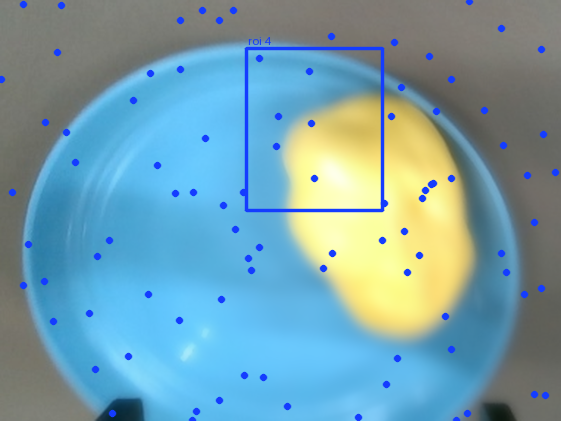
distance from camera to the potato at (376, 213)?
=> 7.1 inches.
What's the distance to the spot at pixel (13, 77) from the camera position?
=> 9.5 inches.
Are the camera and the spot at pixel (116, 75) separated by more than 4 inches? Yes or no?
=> Yes.
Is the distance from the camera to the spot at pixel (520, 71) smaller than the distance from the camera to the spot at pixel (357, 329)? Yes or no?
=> Yes.
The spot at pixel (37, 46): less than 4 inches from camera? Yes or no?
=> No.
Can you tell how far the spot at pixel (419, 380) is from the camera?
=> 9.9 inches.
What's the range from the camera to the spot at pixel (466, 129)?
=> 8.8 inches.
